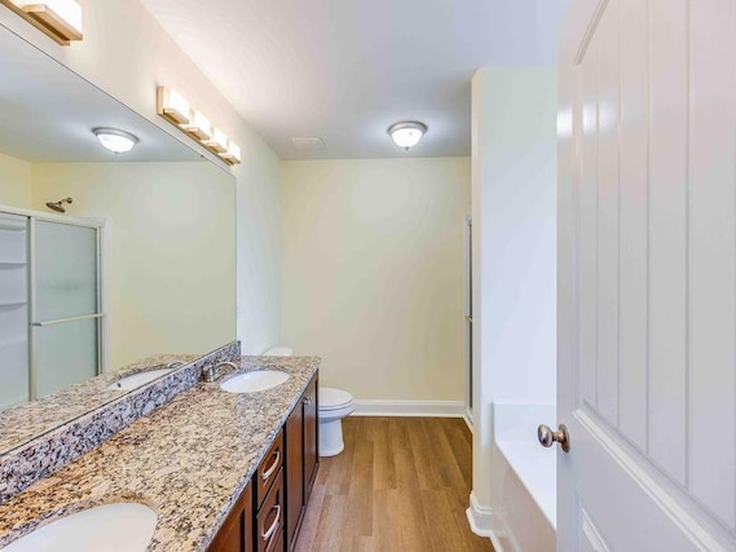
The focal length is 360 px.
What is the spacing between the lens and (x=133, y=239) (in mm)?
1450

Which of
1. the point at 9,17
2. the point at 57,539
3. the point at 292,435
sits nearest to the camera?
the point at 57,539

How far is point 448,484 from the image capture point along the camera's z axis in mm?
2334

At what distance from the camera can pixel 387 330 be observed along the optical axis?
11.2ft

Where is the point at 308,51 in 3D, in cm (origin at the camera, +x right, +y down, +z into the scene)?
(-29, -108, 174)

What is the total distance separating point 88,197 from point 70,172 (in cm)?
10

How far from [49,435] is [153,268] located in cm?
79

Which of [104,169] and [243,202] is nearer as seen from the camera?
[104,169]

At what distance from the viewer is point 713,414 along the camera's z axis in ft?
1.54

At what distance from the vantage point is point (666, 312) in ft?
1.84

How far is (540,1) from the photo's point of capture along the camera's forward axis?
1460mm

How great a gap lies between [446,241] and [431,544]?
2.33 meters

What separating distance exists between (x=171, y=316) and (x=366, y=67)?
160 centimetres

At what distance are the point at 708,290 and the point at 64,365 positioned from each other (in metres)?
1.59

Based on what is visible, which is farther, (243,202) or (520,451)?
(243,202)

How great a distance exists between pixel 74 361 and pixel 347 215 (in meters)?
2.50

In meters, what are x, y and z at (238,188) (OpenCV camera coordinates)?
(-0.85, -0.57, 2.35)

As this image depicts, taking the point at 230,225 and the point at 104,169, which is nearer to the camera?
the point at 104,169

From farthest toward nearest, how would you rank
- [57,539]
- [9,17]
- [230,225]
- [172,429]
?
[230,225]
[172,429]
[9,17]
[57,539]

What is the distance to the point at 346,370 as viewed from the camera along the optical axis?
135 inches

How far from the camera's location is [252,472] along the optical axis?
103cm

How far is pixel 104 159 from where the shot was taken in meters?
1.30

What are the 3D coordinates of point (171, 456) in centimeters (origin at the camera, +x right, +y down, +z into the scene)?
(-58, 53, 105)
